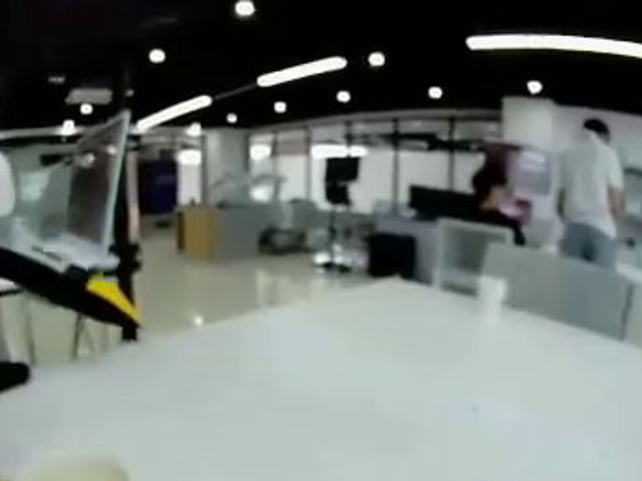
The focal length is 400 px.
Find the depth of the spot at pixel column 224, row 235.
A: 7.9 feet
B: 17.3 feet
C: 38.0 feet
B
In terms of depth, which comes first from the camera: the spot at pixel column 492, row 230 or the spot at pixel column 421, row 173?
A: the spot at pixel column 492, row 230
B: the spot at pixel column 421, row 173
A
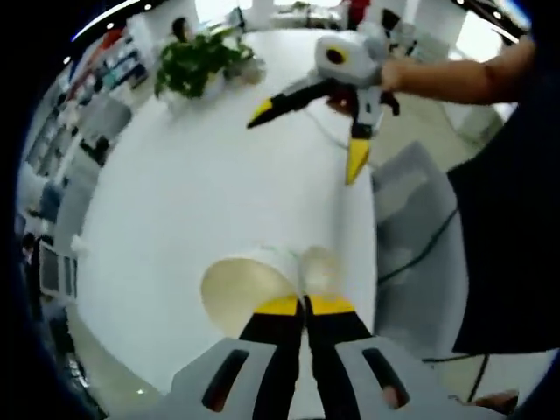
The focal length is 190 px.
Find the depth of the spot at pixel column 453, row 249.
A: 0.2 feet
B: 0.8 feet
C: 0.1 feet
D: 0.4 feet
B
In terms of depth, which comes first from the camera: the spot at pixel column 344, row 280 or the spot at pixel column 437, row 136?
A: the spot at pixel column 437, row 136
B: the spot at pixel column 344, row 280
B
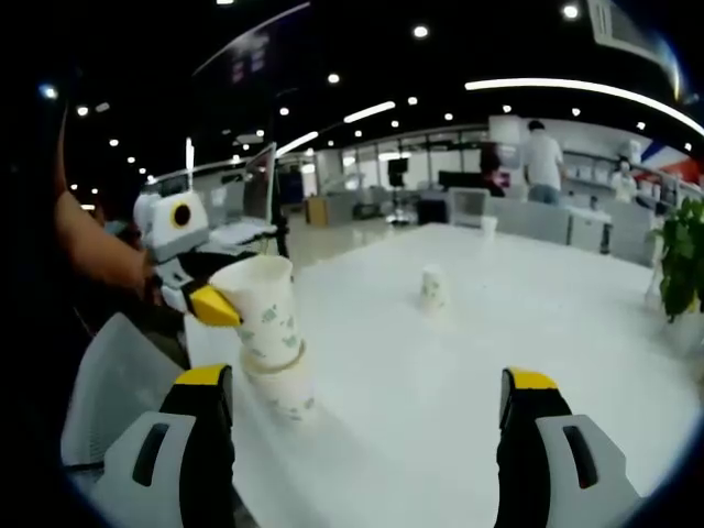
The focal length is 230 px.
Find the depth of the spot at pixel column 272, row 319.
A: 0.5 feet
B: 0.9 feet
A
In terms of depth, which comes first from the camera: the spot at pixel column 339, row 167 or the spot at pixel column 273, row 234?
A: the spot at pixel column 273, row 234
B: the spot at pixel column 339, row 167
A
